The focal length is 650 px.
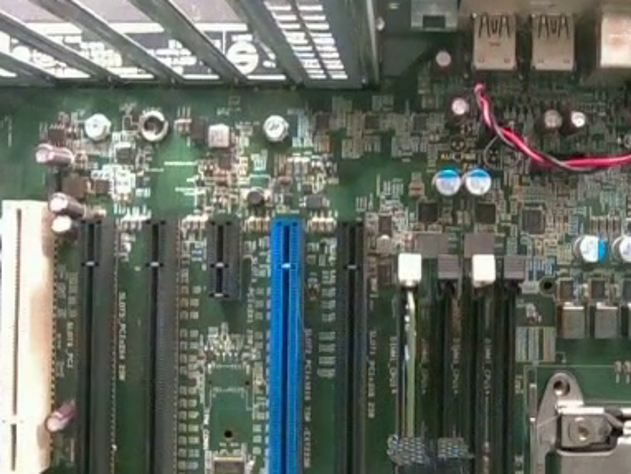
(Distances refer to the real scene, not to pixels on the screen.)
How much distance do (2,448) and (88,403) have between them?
27 mm

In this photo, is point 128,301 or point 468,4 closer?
point 468,4

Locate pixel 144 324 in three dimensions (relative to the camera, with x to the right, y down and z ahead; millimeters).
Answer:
(-55, 28, 220)

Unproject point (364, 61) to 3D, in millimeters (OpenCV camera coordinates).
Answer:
(14, -49, 181)

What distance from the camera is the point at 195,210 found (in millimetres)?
219

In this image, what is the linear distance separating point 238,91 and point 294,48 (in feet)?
0.176

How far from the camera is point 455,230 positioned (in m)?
0.208

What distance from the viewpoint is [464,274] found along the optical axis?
0.202 m

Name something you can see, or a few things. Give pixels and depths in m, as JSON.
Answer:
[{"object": "ram", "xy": [407, 355], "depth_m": 0.190}, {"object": "white latch", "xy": [408, 268], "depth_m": 0.192}]

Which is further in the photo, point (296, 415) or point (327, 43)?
point (296, 415)

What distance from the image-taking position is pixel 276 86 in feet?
0.701

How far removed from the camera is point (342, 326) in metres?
0.208

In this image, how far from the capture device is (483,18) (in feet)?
0.618

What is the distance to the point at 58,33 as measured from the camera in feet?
0.551

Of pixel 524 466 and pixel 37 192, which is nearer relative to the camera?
pixel 524 466

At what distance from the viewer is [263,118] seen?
216mm

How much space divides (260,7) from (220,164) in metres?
0.089

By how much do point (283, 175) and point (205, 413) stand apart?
8.1 centimetres
